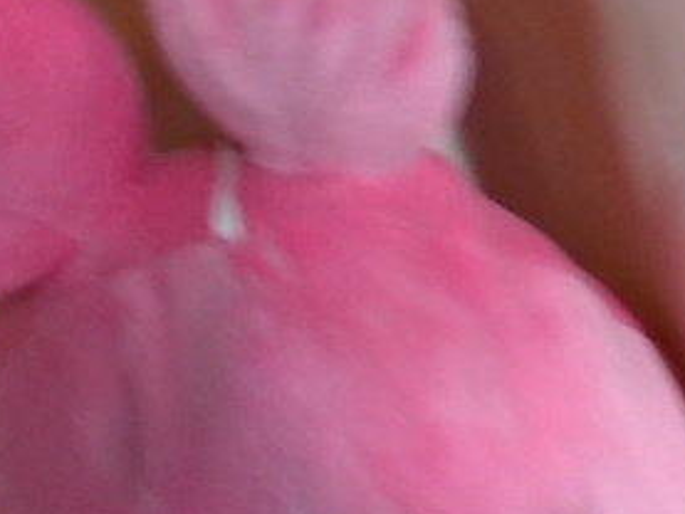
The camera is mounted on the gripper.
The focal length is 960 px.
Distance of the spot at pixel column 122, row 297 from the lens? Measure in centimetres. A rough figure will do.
Around 18 centimetres.
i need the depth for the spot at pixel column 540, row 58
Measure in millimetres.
233 millimetres from the camera.
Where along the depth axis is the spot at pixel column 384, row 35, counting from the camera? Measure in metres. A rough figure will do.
Close to 0.18 metres.
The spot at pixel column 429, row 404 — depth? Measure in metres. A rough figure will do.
It's roughly 0.18 metres from the lens.
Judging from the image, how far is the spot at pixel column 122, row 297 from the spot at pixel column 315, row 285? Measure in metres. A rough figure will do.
Around 0.04 metres.
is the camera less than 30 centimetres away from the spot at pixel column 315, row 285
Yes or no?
Yes.
